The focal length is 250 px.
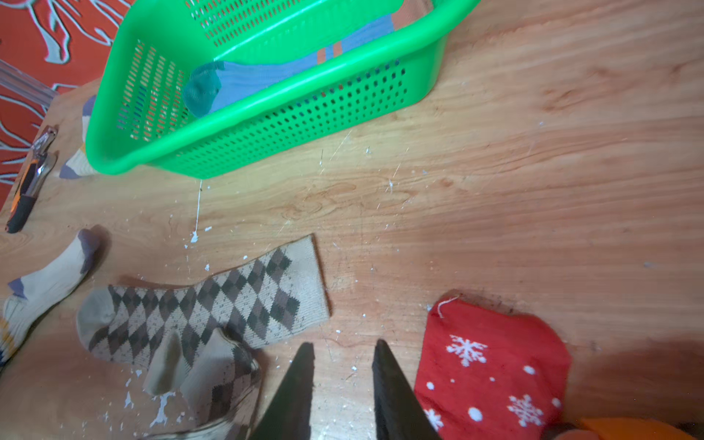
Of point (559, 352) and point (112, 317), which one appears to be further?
point (112, 317)

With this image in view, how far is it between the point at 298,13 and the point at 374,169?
0.856 ft

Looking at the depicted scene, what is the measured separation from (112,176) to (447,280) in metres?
0.51

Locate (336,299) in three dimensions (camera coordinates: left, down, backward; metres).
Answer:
(0.007, 0.067, -0.210)

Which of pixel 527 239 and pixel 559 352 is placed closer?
pixel 559 352

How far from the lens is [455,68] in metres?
0.24

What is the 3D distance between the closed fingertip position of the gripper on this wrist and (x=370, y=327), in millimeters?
105

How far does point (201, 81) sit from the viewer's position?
32.4cm

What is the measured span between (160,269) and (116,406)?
13.1cm

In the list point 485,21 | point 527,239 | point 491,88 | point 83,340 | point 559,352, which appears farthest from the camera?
point 83,340

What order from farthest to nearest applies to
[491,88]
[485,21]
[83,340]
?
[83,340], [485,21], [491,88]

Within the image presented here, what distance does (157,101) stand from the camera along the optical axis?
12.32 inches

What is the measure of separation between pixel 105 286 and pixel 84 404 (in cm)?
11.7

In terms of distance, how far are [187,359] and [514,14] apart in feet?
1.45

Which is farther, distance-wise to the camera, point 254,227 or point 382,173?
point 254,227

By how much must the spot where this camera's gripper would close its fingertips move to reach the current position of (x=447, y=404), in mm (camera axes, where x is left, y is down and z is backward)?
(-65, 62, -62)

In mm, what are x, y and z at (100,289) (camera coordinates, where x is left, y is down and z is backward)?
(304, 86, -306)

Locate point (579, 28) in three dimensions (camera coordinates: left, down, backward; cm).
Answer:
(-20.0, -14.8, -20.9)

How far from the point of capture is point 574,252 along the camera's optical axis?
163 millimetres

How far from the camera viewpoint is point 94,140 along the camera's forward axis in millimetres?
243

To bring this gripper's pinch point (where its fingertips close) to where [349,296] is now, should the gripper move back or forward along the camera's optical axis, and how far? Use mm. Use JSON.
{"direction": "forward", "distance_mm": 111}

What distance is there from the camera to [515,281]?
0.17 metres

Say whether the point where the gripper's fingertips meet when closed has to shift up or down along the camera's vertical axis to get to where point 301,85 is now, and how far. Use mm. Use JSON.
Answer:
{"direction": "up", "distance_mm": 131}

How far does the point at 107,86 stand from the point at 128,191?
0.15 m

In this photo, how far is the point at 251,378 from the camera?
0.687ft

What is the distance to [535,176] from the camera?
0.608 ft

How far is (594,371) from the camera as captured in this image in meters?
0.14
